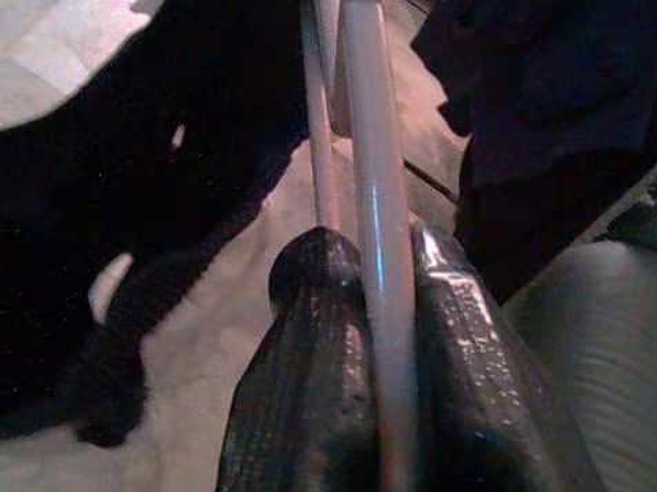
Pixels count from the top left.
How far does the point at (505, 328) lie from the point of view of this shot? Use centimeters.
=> 6.6 centimeters.
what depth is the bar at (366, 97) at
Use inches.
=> 3.1 inches from the camera.
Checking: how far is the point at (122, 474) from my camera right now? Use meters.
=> Close to 0.732 meters.
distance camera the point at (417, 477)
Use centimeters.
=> Roughly 6.4 centimeters from the viewpoint.
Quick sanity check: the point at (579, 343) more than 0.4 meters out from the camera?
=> yes
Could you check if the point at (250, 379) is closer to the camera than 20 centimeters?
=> yes
